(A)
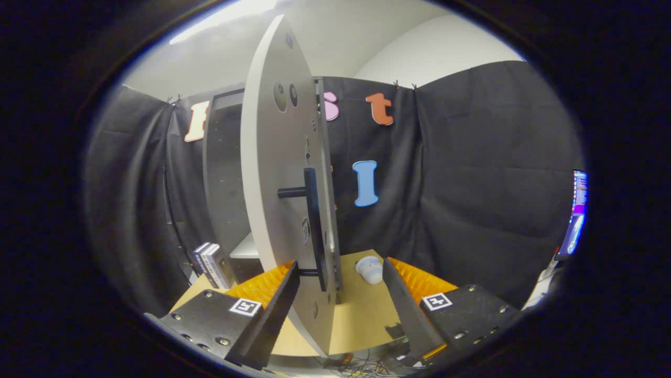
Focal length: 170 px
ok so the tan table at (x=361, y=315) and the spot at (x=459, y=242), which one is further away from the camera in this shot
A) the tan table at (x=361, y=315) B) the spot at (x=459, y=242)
B)
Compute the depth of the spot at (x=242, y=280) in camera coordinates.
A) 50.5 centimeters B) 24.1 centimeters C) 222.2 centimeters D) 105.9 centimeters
A)
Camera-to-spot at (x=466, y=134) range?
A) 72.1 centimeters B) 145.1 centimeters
A)
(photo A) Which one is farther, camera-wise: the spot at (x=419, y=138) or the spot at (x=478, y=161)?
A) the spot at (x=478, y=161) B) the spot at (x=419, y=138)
B)
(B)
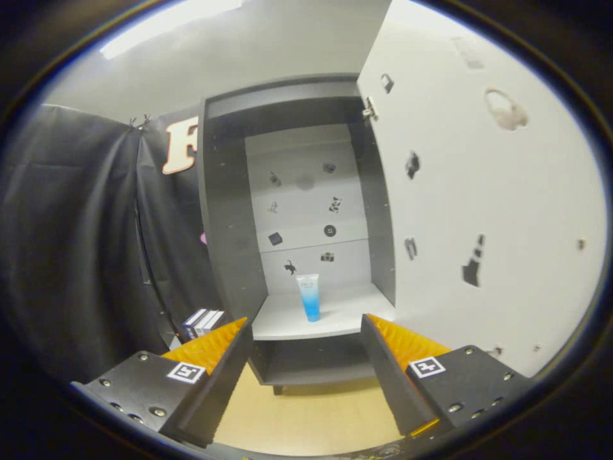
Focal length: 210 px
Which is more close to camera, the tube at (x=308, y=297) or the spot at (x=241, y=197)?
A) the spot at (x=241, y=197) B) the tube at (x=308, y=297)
B)
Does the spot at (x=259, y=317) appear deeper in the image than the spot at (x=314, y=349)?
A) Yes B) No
B)
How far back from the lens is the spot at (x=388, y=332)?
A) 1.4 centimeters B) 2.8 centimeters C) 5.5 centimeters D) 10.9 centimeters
D)
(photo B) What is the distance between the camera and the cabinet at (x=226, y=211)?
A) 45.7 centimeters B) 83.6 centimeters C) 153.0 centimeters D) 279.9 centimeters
A)
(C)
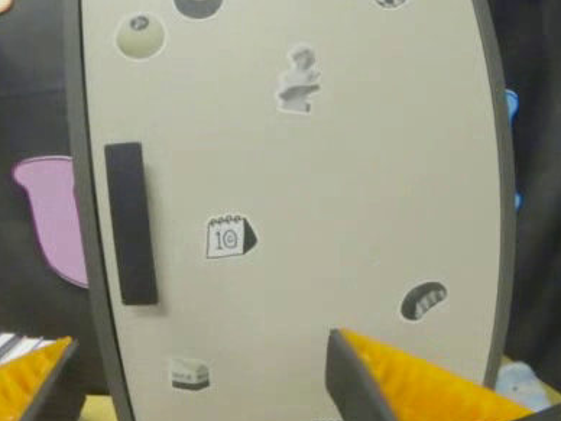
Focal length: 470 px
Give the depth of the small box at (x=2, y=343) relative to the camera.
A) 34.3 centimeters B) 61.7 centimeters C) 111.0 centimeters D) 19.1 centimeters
B)
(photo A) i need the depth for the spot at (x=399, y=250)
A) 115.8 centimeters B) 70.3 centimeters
A)
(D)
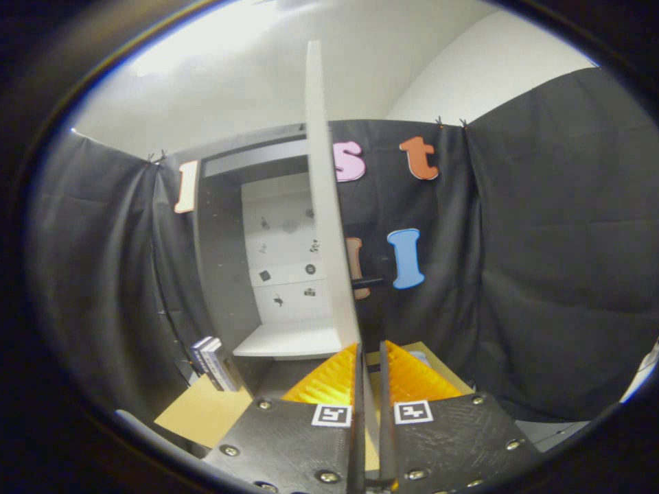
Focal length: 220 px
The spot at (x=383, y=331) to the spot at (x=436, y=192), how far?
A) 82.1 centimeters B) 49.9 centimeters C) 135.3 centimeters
A)
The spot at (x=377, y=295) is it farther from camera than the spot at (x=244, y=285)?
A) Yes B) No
A)
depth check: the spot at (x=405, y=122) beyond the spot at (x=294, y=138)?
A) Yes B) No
A)
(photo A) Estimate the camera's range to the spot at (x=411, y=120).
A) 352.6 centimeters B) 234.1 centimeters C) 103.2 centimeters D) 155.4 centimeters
C)
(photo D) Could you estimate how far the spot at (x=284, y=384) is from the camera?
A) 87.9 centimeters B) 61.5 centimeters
B)
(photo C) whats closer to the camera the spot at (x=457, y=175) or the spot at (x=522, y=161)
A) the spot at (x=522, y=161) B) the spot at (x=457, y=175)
B)
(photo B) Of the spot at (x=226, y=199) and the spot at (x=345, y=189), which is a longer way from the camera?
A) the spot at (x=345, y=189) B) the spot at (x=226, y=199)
A)
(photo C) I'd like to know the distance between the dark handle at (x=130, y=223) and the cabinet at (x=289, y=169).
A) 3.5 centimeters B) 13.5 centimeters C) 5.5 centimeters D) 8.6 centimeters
B)
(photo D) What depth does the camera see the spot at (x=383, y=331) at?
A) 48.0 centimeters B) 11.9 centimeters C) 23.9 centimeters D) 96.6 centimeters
D)
